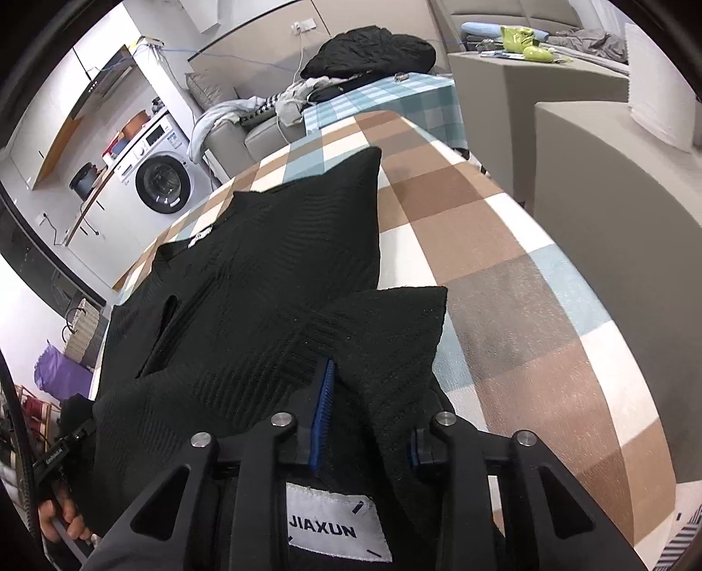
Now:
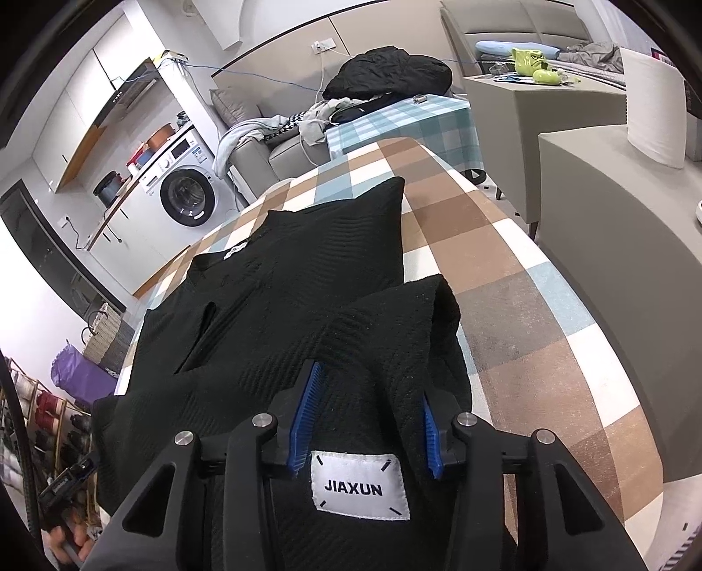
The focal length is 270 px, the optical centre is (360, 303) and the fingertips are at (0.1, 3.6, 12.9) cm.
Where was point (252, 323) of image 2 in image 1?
[208, 323]
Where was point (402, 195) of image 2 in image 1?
[378, 167]
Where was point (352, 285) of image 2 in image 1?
[318, 274]
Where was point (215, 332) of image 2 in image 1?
[174, 330]
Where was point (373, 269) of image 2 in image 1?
[345, 252]
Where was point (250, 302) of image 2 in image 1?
[210, 294]
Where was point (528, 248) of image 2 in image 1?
[530, 227]
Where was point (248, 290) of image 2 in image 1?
[208, 281]
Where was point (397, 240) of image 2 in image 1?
[373, 217]
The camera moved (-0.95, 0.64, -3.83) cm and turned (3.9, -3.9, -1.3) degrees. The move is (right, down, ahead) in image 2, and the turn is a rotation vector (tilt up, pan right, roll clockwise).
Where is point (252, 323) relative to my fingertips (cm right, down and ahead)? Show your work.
Match in image 1: (208, 323)
Lens distortion: too large to triangulate
Depth by eye ~ 24.9 cm
Right of the camera ~ -10.7 cm
Down from the camera ~ 1.9 cm
Offset = (right, down, depth) - fingertips = (-10.7, 1.9, 24.9) - (0.1, 3.6, 12.9) = (-10.8, -1.7, 12.0) cm
Between the fingers? no
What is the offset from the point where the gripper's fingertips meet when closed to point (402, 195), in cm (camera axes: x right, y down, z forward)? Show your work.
Match in image 1: (378, 167)
Lens distortion: small
With the camera's turn undone = (378, 167) rotated by (-3.9, 3.9, 1.3) degrees = (399, 189)
Parallax in y = 189 - 195 = -6 px, too small to triangulate
Depth by eye ~ 28.5 cm
Right of the camera ~ 4.7 cm
Down from the camera ~ -12.2 cm
Offset = (right, down, depth) - fingertips = (4.7, -12.2, 28.5) - (0.1, 3.6, 12.9) = (4.6, -15.8, 15.6) cm
Between the fingers? no
